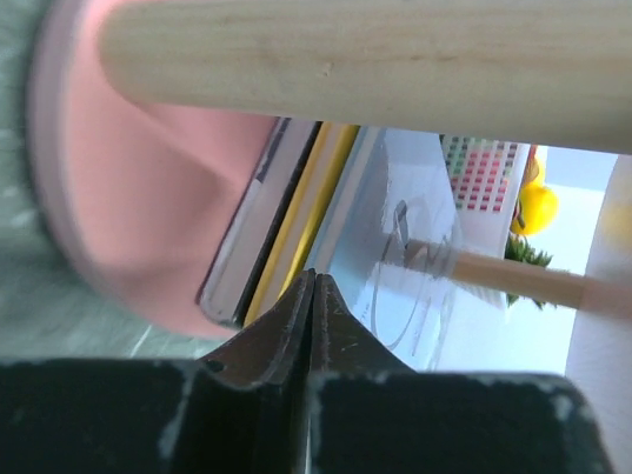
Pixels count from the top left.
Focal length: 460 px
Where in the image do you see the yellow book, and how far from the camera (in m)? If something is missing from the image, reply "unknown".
[300, 219], 0.189 m
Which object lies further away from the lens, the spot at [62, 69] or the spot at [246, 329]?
spot at [62, 69]
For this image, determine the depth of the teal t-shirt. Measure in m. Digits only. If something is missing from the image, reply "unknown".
unknown
